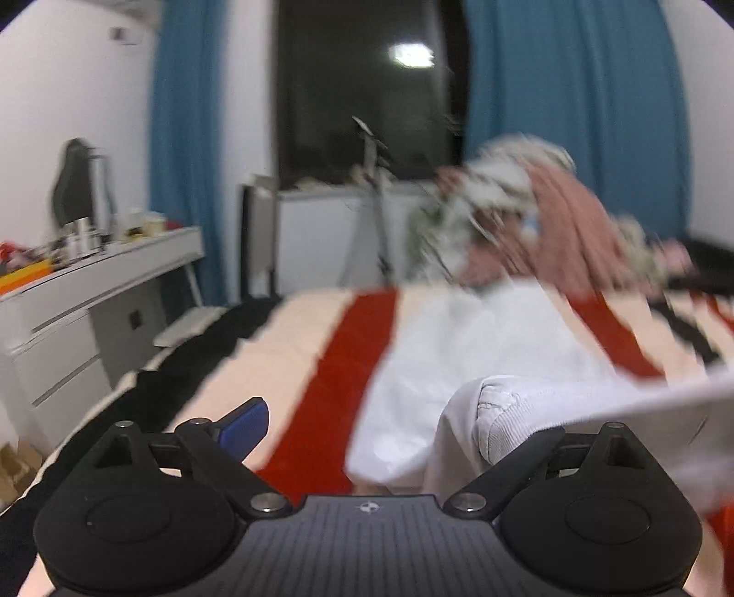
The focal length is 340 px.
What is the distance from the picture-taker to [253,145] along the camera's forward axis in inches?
60.00

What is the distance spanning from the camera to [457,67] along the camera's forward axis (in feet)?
4.439

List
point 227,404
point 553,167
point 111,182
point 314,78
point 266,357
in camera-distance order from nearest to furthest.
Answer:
point 227,404
point 266,357
point 553,167
point 111,182
point 314,78

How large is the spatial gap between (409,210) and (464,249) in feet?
1.328

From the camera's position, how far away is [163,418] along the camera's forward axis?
293 mm

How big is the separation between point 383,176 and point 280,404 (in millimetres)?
1083

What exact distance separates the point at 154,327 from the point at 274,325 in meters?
1.546

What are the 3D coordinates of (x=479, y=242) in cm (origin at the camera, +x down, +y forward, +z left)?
(-26.6, 110.7, -37.6)

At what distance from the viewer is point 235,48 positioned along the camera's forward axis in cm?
130.1

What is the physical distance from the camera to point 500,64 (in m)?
1.165

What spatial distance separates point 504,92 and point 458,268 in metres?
0.913

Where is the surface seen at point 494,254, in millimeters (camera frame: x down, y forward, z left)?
(-223, 1091, -423)

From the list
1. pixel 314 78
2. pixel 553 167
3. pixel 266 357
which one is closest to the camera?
pixel 266 357

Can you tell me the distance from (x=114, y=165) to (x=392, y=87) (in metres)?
1.450

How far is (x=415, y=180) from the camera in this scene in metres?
1.577

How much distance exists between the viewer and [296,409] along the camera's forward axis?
0.339 m

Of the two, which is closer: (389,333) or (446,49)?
(389,333)

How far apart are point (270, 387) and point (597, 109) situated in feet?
6.050

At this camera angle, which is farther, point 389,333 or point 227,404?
point 389,333

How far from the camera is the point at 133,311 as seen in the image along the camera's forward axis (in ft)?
4.840

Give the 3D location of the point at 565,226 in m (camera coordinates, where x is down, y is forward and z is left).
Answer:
(-0.293, 0.914, -0.614)

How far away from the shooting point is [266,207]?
1.081m
